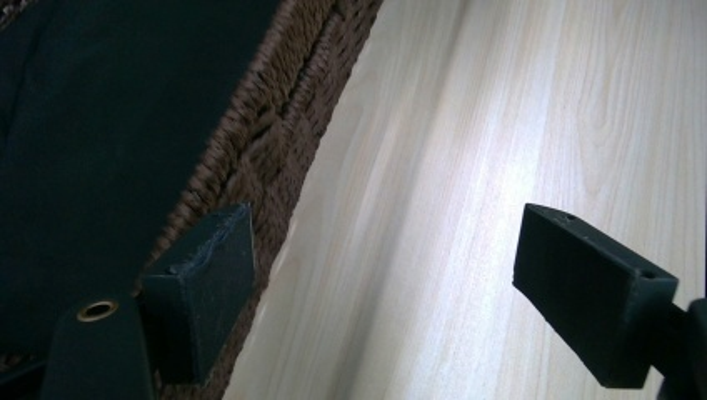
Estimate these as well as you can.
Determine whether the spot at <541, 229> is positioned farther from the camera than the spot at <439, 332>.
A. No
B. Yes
A.
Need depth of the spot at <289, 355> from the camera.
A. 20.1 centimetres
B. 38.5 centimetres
A.
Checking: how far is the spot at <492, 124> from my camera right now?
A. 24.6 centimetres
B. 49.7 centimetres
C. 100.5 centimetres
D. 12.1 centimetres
A.
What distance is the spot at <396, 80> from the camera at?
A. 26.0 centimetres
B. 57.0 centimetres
A.
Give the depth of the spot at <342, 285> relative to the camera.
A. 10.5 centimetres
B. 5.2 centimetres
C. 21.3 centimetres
C.
